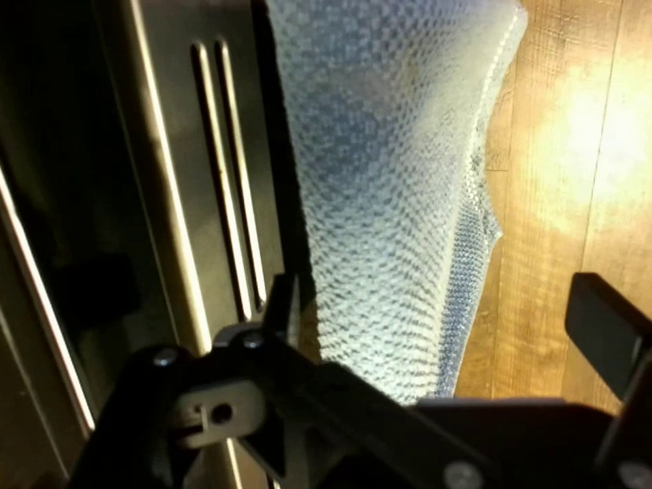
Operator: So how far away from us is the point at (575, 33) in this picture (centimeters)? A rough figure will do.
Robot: 81 cm, roughly.
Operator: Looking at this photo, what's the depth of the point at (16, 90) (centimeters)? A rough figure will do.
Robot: Approximately 11 cm.
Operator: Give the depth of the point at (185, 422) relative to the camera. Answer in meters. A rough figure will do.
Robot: It's about 0.11 m away.
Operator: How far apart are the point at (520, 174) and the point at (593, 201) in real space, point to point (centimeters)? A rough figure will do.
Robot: 14 cm or so.
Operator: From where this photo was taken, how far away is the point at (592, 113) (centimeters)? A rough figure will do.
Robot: It's roughly 84 cm from the lens.
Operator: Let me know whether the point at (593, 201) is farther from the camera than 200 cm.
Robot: No
